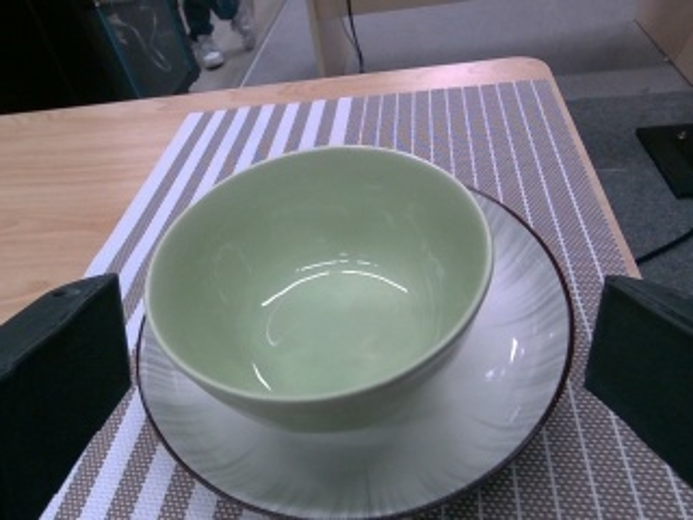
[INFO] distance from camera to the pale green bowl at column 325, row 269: 23 centimeters
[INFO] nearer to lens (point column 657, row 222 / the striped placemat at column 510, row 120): the striped placemat at column 510, row 120
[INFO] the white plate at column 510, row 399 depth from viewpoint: 18 centimeters
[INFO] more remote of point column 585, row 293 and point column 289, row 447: point column 585, row 293
